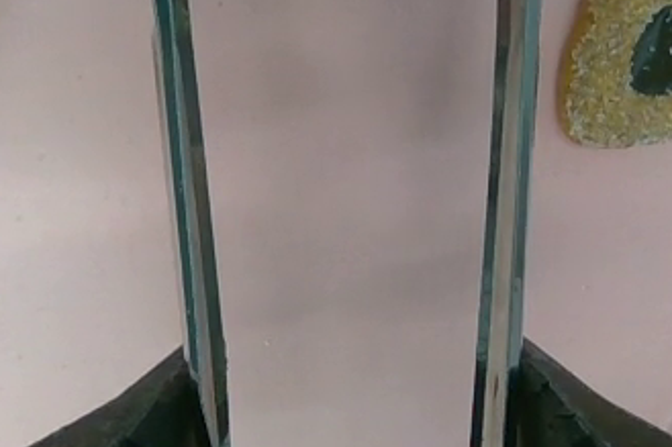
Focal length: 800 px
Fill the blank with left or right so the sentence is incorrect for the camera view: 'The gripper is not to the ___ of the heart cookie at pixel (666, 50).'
left
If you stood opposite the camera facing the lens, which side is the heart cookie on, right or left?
left
